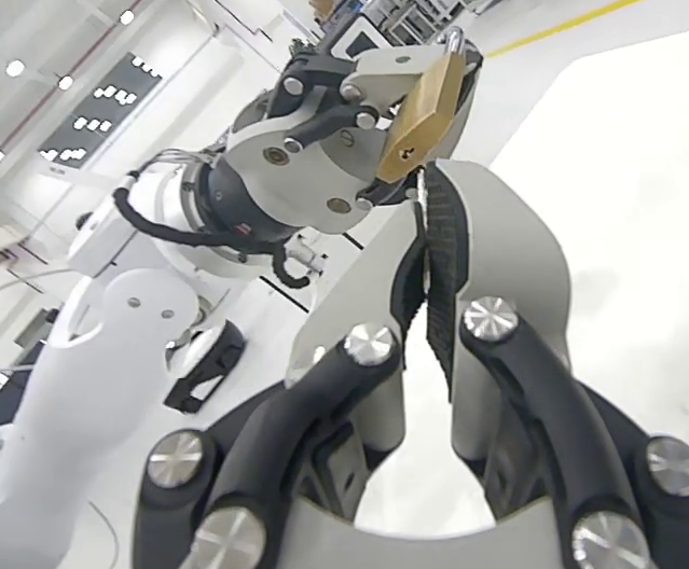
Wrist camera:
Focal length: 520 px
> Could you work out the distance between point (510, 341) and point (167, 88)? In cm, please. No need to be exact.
654 centimetres.
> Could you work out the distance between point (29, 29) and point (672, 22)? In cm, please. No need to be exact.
535 centimetres.
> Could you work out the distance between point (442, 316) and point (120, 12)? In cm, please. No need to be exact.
678 centimetres.
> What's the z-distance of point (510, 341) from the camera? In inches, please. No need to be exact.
3 inches.
